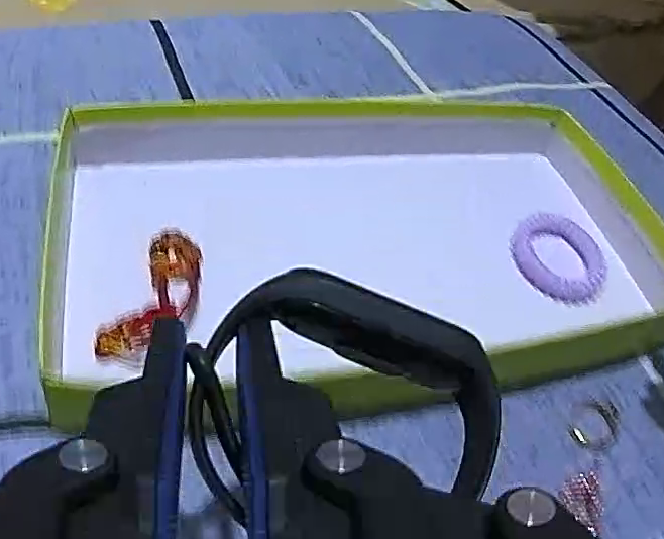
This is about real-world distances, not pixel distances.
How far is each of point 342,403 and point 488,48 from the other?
0.346 metres

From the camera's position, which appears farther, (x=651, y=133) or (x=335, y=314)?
(x=651, y=133)

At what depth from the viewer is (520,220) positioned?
0.305m

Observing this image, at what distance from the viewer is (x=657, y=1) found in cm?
84.9

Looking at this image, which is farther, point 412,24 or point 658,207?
point 412,24

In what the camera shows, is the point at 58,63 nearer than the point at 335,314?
No

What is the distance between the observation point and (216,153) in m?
0.298

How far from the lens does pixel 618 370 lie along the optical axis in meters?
0.257

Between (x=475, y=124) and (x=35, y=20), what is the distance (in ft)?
1.393

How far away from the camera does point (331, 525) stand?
0.073 metres

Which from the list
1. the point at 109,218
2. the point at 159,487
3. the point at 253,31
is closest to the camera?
the point at 159,487

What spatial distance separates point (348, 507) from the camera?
75 millimetres

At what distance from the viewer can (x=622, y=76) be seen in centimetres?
75.8

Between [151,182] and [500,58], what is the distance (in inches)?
11.65

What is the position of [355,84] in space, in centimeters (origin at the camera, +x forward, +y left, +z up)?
(37.8, -1.7, 11.5)

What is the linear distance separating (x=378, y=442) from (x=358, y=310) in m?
0.101

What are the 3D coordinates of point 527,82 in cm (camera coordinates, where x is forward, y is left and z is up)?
(42.8, -14.8, 13.1)

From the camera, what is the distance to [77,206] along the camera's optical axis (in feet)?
0.857

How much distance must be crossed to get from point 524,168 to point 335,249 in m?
0.143

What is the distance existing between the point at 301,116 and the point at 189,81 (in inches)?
3.56

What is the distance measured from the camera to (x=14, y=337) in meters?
0.209

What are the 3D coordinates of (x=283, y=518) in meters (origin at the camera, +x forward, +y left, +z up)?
(0.073, 0.005, -0.031)

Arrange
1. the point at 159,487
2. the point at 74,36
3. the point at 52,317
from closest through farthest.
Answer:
the point at 159,487, the point at 52,317, the point at 74,36
